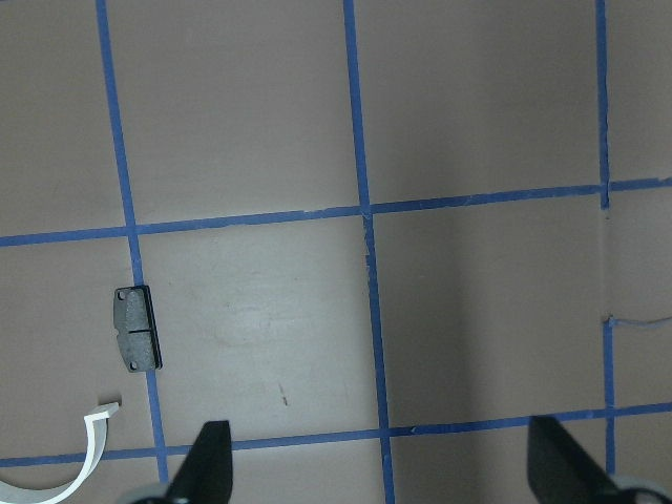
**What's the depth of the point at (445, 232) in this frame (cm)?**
49.7 centimeters.

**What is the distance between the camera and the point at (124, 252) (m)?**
0.498 meters.

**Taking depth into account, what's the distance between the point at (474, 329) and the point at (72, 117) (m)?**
0.460 meters.

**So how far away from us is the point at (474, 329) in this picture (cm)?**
50.9 centimeters.

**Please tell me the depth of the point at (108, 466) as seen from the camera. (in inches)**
20.6 inches.

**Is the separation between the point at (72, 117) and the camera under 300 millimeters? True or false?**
False.

